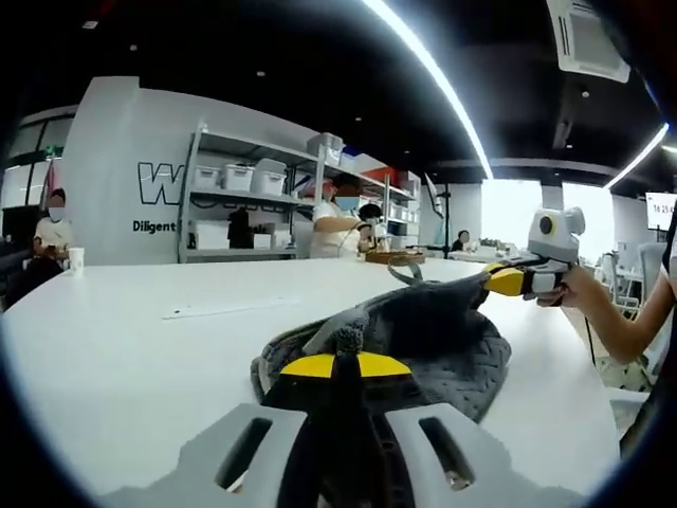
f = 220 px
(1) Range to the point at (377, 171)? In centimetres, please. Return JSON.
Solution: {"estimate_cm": 446.4}
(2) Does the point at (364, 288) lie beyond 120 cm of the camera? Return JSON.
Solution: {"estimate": false}
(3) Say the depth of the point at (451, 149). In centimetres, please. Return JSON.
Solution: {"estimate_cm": 386.5}
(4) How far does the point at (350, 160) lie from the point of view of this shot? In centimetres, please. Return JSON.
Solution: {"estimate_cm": 315.2}
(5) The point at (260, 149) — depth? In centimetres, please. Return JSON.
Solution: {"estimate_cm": 224.3}
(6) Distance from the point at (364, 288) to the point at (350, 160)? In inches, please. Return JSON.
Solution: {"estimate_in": 115.5}
